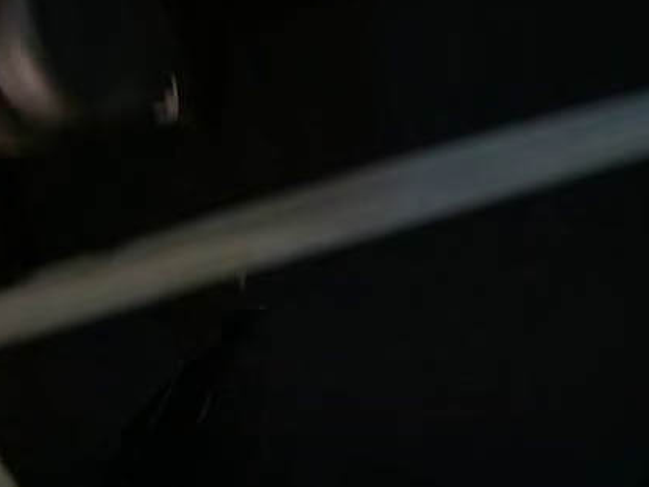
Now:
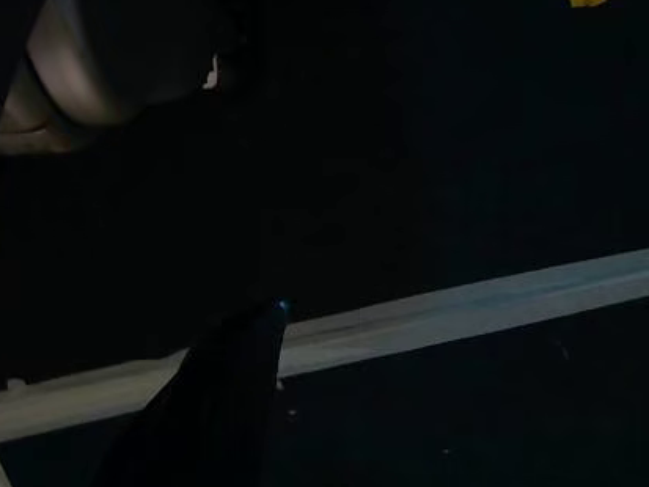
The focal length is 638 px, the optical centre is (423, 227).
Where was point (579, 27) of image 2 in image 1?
out of view
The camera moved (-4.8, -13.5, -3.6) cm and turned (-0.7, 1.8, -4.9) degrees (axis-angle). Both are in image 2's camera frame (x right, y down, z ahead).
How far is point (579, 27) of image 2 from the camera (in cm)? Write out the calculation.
In image 1: out of view, so can't triangulate
Estimated depth ~ 50.4 cm
